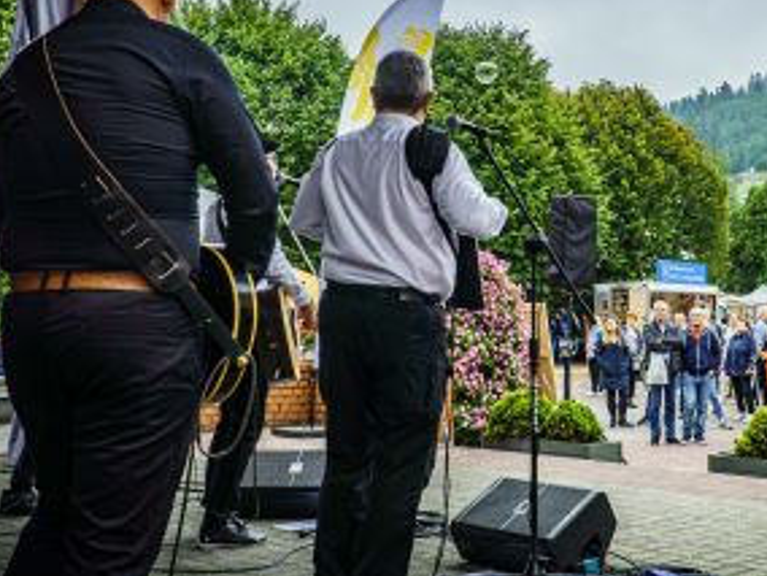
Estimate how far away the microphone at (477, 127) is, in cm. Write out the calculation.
Edge pixels: (446, 122), (501, 132)
Real size across the view ≈ 22.8 cm
Apparent size = √((501 - 446)² + (132 - 122)²) = 56 px
Focal length ≈ 1060 px
Depth = focal length · real size / apparent size = 1060 · 22.8 / 56 = 431.6 cm
